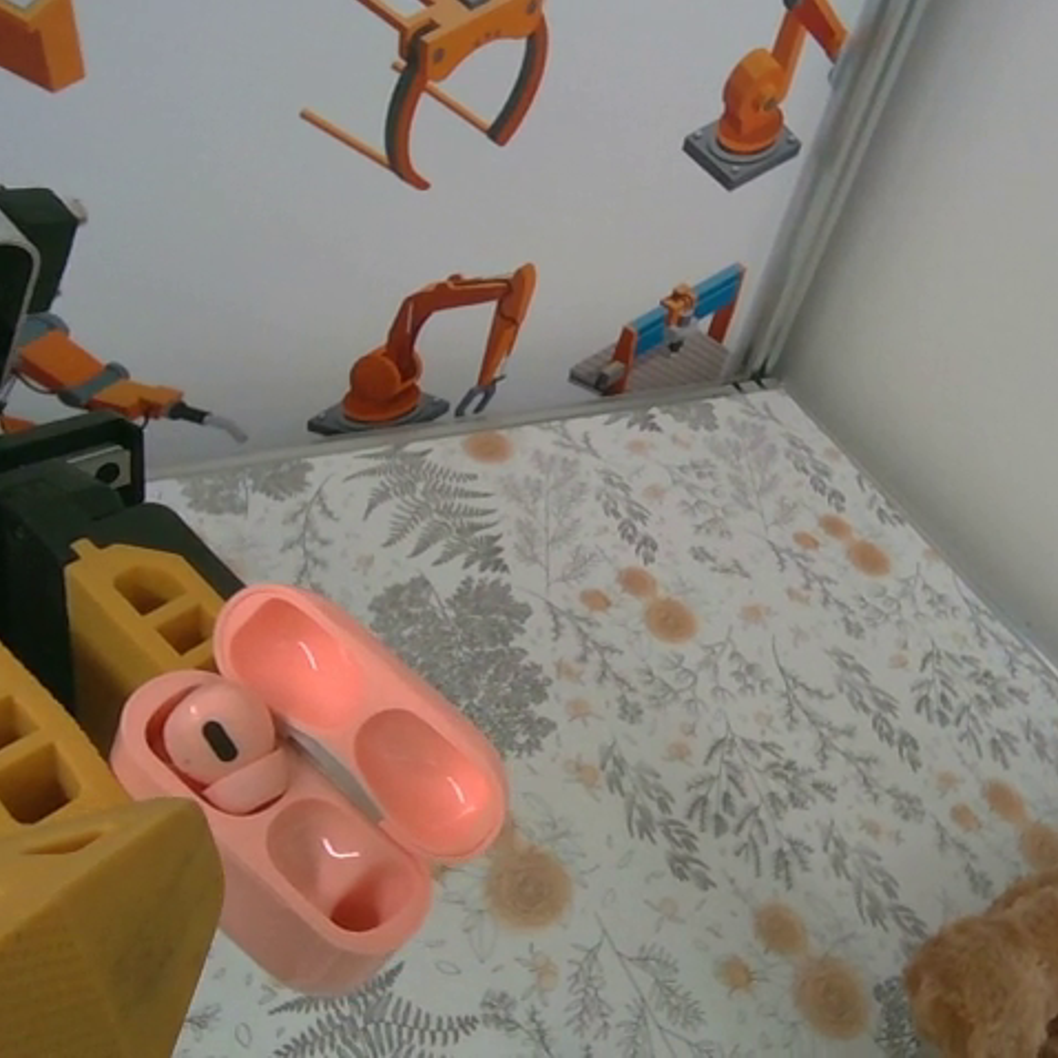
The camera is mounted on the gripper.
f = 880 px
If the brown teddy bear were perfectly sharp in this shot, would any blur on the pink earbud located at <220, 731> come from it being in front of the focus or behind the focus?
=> in front of the focus
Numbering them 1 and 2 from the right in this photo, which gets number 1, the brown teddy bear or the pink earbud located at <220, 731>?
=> the brown teddy bear
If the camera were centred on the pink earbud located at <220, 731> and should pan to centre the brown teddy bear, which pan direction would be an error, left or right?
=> left
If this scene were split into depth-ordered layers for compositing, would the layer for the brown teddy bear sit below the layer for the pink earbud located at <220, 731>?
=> yes
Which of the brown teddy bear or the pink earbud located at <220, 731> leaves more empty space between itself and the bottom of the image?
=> the pink earbud
